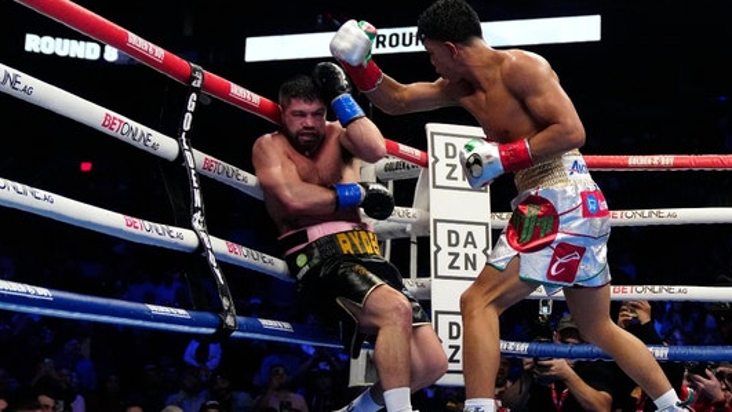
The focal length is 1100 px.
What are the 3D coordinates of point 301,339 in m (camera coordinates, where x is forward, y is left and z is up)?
(3.44, 0.20, -0.42)

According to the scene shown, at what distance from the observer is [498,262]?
9.88 ft

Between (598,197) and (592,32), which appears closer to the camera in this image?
(598,197)

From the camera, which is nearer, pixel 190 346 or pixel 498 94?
pixel 498 94

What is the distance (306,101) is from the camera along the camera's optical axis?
3.53m

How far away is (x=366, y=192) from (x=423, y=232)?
0.74m

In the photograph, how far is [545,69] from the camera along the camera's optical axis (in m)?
3.02

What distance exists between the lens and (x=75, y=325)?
9088 millimetres

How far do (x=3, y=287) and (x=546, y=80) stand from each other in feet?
5.05

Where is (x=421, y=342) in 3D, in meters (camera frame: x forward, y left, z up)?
(3.40, -0.17, -0.42)

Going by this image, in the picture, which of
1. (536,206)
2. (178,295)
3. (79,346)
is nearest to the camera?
(536,206)

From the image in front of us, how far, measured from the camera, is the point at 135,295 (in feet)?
34.3

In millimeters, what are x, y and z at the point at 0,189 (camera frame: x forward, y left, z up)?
(2340, 785, 36)

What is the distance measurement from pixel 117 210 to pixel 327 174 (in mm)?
9363

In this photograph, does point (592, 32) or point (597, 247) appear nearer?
point (597, 247)

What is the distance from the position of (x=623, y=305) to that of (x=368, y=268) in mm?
1438

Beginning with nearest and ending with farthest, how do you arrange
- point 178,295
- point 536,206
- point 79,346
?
point 536,206 → point 79,346 → point 178,295

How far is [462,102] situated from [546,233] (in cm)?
51

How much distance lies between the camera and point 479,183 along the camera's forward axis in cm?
297

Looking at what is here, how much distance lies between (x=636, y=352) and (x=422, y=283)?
3.55ft

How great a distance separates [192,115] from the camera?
3207 mm

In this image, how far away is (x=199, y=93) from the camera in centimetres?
325

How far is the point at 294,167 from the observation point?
3491 mm
